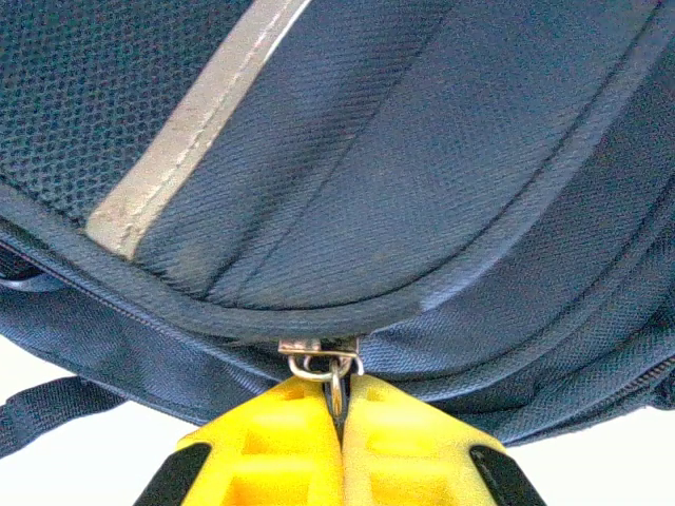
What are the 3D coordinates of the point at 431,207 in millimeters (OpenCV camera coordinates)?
(19, -9, 82)

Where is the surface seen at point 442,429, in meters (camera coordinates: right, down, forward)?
(0.018, 0.030, 0.069)

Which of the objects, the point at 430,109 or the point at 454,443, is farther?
the point at 430,109

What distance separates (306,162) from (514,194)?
42 mm

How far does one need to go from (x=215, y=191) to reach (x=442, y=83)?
5.5 cm

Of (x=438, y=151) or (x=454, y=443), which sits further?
(x=438, y=151)

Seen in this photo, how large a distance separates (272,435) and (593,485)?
17.2 centimetres

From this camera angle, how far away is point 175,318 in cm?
7.6

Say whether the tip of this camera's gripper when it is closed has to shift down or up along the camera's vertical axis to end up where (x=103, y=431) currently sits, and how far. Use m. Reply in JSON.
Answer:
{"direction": "down", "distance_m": 0.056}

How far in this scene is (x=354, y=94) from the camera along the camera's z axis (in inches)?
3.52

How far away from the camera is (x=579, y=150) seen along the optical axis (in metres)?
0.085

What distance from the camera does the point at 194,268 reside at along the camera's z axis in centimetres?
7.7

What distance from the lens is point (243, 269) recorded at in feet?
0.258

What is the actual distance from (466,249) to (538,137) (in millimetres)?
30

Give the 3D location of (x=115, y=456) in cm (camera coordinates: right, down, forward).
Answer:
(-10.7, 10.1, 20.1)

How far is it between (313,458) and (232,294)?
0.032m

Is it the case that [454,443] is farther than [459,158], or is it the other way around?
[459,158]

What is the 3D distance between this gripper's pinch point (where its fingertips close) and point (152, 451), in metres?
0.152

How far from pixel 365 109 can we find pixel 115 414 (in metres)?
0.197

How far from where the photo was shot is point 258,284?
0.078 meters

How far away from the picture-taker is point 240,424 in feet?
0.231

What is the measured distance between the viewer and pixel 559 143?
0.281 ft

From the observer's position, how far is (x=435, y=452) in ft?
0.211

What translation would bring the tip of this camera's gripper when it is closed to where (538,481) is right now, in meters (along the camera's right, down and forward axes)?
(0.087, 0.066, 0.084)

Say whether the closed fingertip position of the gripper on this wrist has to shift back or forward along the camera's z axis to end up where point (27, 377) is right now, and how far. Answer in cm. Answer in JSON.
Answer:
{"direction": "forward", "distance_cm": 11.7}
